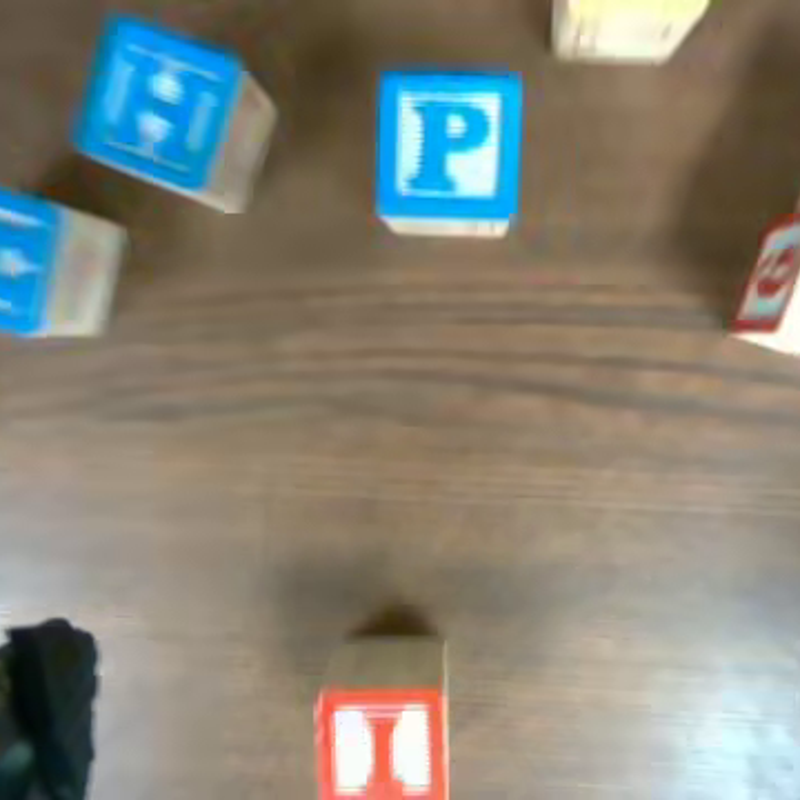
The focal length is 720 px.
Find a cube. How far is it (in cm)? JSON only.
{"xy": [21, 256], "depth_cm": 16.1}
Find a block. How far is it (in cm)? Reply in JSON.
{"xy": [178, 112], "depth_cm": 15.7}
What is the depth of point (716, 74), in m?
0.181
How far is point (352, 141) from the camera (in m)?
0.186
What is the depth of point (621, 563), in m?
0.195
